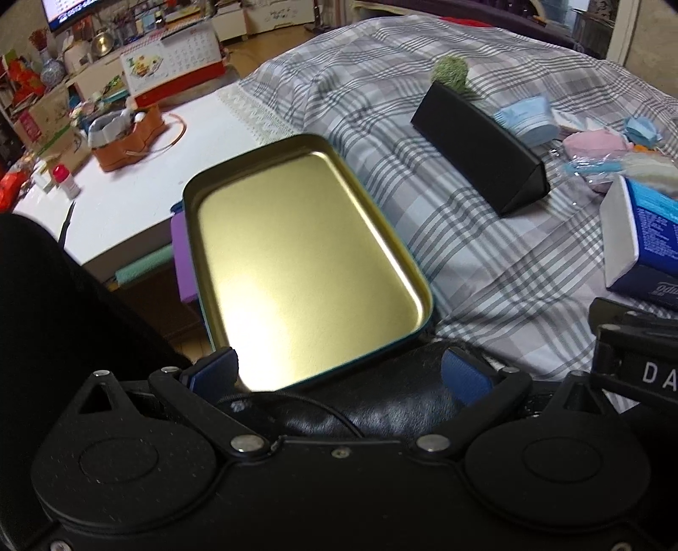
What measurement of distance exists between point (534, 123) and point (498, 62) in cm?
27.3

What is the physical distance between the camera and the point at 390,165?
1.048 ft

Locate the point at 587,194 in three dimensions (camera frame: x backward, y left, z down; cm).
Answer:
(-25.2, -25.9, -8.6)

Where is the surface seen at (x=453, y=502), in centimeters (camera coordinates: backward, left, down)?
(-4.3, -1.9, 4.0)

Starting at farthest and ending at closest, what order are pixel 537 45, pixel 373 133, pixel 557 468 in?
1. pixel 537 45
2. pixel 373 133
3. pixel 557 468

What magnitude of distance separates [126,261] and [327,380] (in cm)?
38.1

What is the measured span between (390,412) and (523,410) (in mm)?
146

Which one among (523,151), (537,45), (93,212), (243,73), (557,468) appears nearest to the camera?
(557,468)

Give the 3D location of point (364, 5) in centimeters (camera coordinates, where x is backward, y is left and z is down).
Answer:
(-154.2, -15.0, -181.3)

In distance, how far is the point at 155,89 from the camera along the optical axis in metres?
0.567

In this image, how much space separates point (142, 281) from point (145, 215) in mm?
104

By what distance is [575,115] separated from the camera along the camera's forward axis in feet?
1.185

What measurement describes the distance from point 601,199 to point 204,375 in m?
0.374

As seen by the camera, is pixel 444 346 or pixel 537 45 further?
pixel 537 45

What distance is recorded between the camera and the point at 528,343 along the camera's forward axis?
21.8cm

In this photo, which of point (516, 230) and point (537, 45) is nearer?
point (516, 230)

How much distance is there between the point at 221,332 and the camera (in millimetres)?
283

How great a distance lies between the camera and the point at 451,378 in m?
0.121

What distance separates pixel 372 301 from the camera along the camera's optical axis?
299mm

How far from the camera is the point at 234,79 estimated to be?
678mm

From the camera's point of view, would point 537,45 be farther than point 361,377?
Yes

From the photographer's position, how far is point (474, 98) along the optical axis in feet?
1.252

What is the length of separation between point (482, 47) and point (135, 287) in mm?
762
